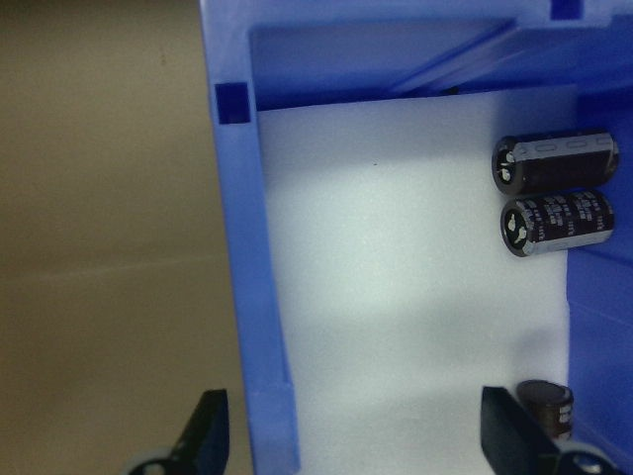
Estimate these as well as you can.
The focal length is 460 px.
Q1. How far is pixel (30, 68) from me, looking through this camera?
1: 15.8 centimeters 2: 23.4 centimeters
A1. 2

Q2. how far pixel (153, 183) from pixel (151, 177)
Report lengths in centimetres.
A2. 0.3 centimeters

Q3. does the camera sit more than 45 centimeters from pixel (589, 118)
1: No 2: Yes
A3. 1

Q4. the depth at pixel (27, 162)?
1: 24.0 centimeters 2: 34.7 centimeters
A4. 1

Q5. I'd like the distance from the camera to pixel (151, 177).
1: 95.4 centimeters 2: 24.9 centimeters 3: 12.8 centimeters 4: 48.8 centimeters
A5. 2

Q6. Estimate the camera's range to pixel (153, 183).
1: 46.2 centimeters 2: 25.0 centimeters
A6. 2

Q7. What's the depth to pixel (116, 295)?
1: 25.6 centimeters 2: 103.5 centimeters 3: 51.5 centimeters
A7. 1

